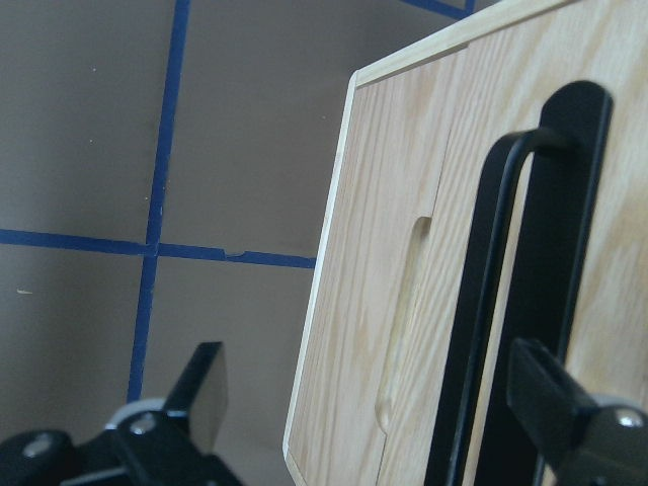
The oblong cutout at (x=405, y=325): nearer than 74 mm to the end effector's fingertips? No
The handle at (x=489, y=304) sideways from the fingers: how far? Roughly 0.041 m right.
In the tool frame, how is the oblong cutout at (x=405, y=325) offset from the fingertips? It's 0.026 m right, 0.026 m down and 0.094 m forward.
